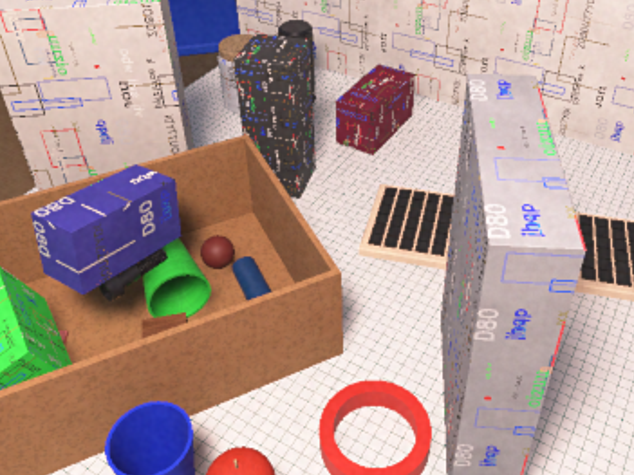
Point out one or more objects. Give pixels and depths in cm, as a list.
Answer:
- bolt (130, 273): 70.0 cm
- keyboard (609, 260): 77.8 cm

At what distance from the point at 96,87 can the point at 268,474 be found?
1.459 feet

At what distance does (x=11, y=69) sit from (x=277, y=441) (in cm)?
47.5

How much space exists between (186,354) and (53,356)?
0.138m

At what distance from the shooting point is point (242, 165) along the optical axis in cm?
83.3

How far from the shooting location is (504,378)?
1.570ft

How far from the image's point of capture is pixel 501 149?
0.464 metres

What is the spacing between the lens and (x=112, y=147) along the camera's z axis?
0.798 metres

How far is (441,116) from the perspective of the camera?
104.5 centimetres

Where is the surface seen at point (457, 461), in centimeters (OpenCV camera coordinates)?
(11.3, 17.7, 55.7)

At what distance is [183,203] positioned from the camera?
831 millimetres

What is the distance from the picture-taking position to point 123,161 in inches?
32.03

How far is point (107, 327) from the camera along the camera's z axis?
75.6cm

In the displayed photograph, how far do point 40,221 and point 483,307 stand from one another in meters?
0.427

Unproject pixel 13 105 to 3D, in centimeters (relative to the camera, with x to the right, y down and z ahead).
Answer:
(-33.7, -14.8, 75.1)
